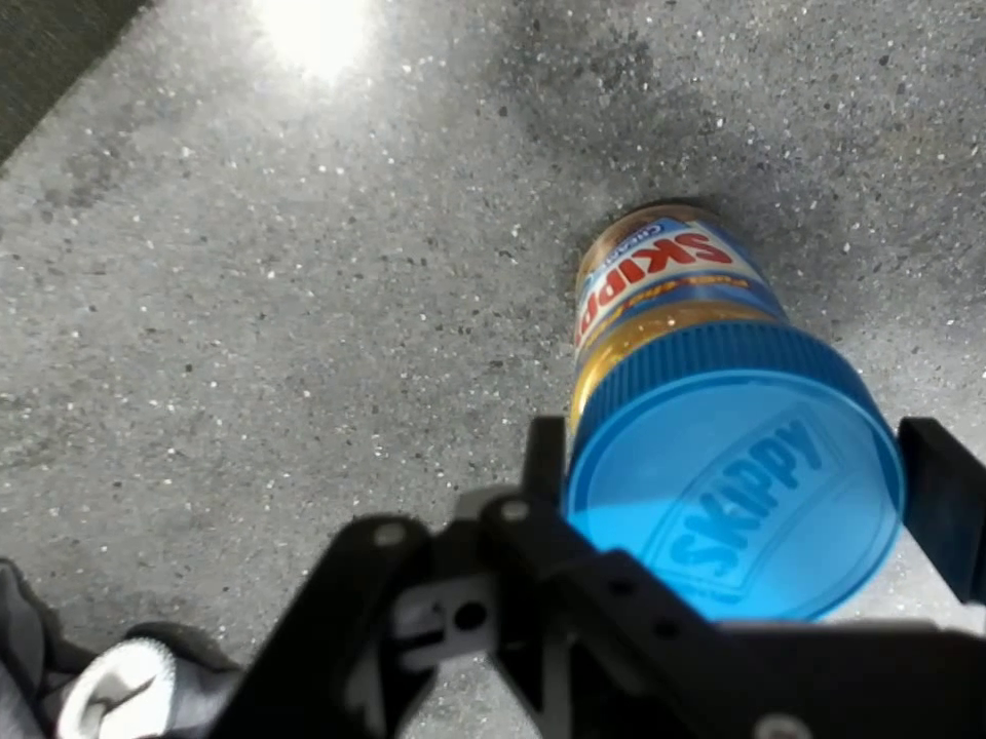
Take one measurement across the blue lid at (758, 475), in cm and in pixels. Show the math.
Physical size ≈ 7.3 cm
Edge pixels: (606, 377), (884, 557)
Apparent size = √((884 − 606)² + (557 − 377)²) = 331 px
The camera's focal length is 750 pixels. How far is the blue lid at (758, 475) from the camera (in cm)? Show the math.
Distance = focal length × physical size / apparent size = 750 × 7.3 / 331 = 16.5 cm
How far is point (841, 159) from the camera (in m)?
0.296
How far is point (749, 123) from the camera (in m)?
0.288
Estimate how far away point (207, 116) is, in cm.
27.9
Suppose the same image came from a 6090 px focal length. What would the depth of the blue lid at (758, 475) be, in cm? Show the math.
Distance = focal length × physical size / apparent size = 6090 × 7.3 / 331 = 134.3 cm
